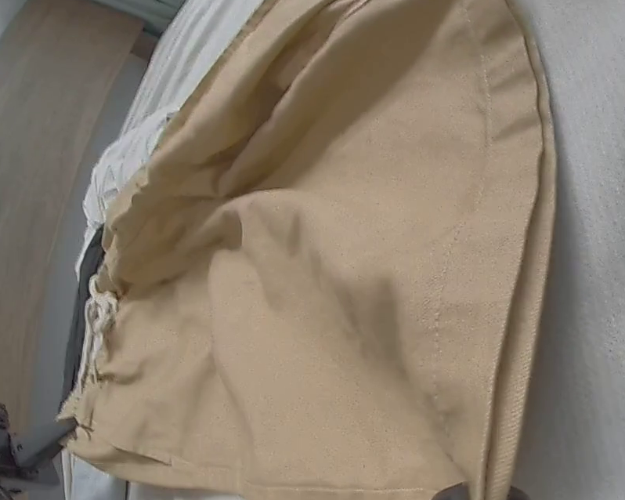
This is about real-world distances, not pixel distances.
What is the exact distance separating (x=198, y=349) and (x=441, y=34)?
22.4 centimetres

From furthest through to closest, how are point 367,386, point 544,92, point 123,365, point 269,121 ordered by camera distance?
point 123,365
point 269,121
point 367,386
point 544,92

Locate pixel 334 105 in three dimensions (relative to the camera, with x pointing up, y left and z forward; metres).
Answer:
(0.069, -0.008, 0.195)

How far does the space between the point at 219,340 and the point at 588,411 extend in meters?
0.184

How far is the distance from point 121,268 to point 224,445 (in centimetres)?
18.6

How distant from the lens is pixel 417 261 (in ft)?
0.391

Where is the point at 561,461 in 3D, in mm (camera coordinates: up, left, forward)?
(-57, -61, 84)

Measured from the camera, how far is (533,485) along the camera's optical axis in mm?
89

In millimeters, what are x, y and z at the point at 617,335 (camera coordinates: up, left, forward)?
(-22, -74, 80)

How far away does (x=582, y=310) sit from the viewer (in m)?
0.090

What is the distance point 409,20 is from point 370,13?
1.9 centimetres

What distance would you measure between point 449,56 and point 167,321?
26.1 cm

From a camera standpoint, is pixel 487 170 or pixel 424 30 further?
pixel 424 30

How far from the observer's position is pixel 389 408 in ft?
0.425

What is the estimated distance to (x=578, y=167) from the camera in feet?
0.326

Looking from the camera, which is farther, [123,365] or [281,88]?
[123,365]

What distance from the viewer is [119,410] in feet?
1.088

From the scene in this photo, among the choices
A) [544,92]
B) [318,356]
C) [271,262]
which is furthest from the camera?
[271,262]

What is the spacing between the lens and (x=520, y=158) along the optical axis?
109 mm

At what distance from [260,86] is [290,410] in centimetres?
16.9

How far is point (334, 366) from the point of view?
15.6cm

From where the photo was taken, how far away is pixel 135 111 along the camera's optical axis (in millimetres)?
1088

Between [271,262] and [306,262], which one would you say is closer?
[306,262]
